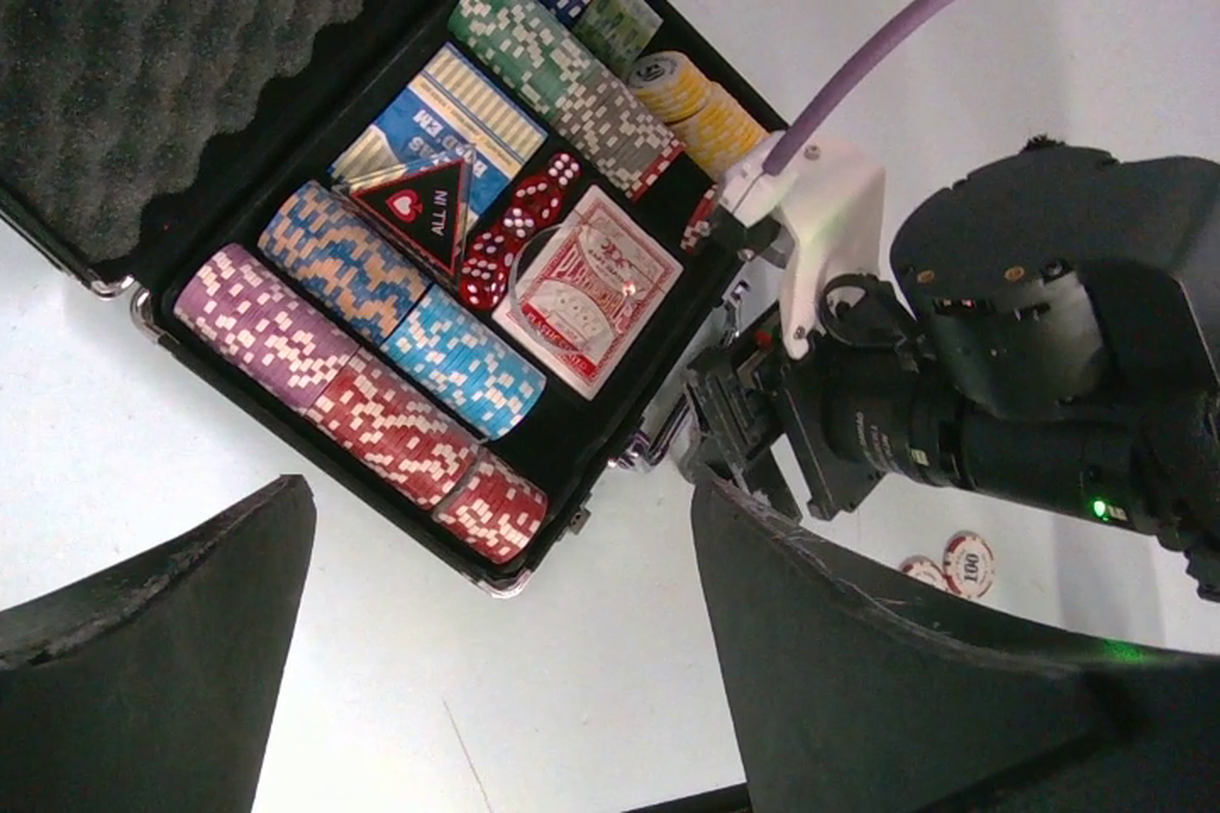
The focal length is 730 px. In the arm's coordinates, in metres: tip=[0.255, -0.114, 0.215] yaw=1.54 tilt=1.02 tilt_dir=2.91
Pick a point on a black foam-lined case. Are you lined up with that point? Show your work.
Black foam-lined case: pixel (134, 119)
Where the gripper would land if lowered vertically: (374, 489)
Error right in the image ≈ -0.093 m
Error up in the image ≈ 0.126 m
Image right, in the arm's axes = (cos(yaw), sin(yaw)) = (cos(1.54), sin(1.54)) = (0.031, 1.000)
Image up, in the arm's axes = (-sin(yaw), cos(yaw)) = (-1.000, 0.031)
Move = error right · image right + error up · image up = -0.093 · (0.031, 1.000) + 0.126 · (-1.000, 0.031) = (-0.129, -0.089) m
Target = tip + move = (0.255, -0.114) + (-0.129, -0.089) = (0.126, -0.203) m
Length of the move = √((-0.129)² + (-0.089)²) = 0.157 m
Lined up (within 0.02 m)? 0.157 ≥ 0.02, so no
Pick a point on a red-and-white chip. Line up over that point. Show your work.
Red-and-white chip: pixel (493, 512)
Where the gripper would land if lowered vertically: (374, 489)
Error right in the image ≈ 0.049 m
Error up in the image ≈ -0.010 m
Image right, in the arm's axes = (cos(yaw), sin(yaw)) = (cos(1.54), sin(1.54)) = (0.031, 1.000)
Image up, in the arm's axes = (-sin(yaw), cos(yaw)) = (-1.000, 0.031)
Move = error right · image right + error up · image up = 0.049 · (0.031, 1.000) + (-0.010) · (-1.000, 0.031) = (0.012, 0.049) m
Target = tip + move = (0.255, -0.114) + (0.012, 0.049) = (0.267, -0.065) m
Length of the move = √(0.012² + 0.049²) = 0.050 m
Lined up before the move (within 0.02 m)? 0.050 ≥ 0.02, so no
